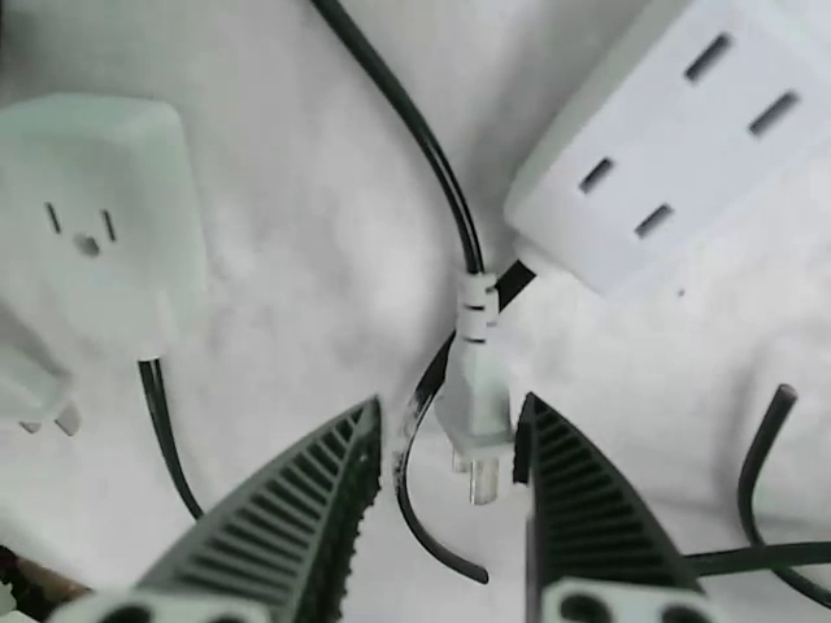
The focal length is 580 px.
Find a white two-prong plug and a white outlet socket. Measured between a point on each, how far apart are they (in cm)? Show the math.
White two-prong plug: at (475, 397), depth ≈ 13.2 cm
White outlet socket: at (677, 144), depth ≈ 9.8 cm
Gap in the image plane ≈ 5.6 cm
Depth gap = 13.2 − 9.8 = 3.4 cm
Total distance = √(gap in the image plane² + depth gap²) = √(5.6² + 3.4²) = 6.6 cm
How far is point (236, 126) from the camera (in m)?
0.135
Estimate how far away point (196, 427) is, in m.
0.187
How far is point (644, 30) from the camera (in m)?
0.101
